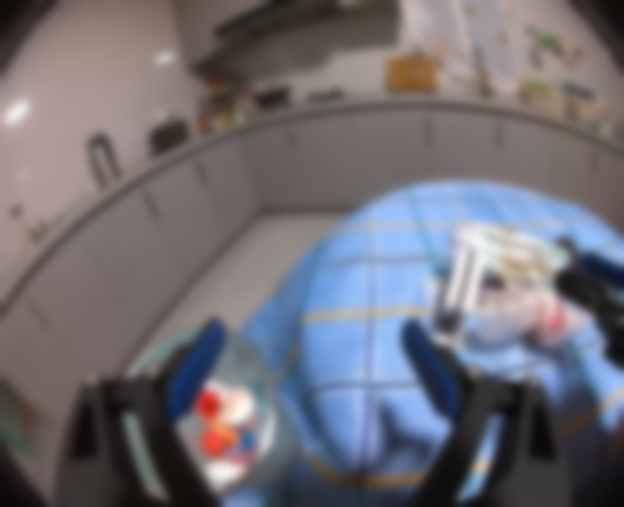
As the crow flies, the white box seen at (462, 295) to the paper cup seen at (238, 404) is 34.4 cm.
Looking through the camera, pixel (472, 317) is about 19.9 cm away.
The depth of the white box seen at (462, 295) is 17.0 cm.
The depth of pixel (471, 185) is 41.4 cm.
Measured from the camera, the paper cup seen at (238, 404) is 31.4 cm away.
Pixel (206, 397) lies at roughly 30.2 cm from the camera.
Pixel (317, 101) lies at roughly 128.7 cm from the camera.
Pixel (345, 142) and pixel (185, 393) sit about 145.8 cm from each other.
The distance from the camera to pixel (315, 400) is 18.1 cm.
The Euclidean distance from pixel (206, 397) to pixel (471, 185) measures 63.1 cm.
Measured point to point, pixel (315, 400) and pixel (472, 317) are 17.2 cm apart.
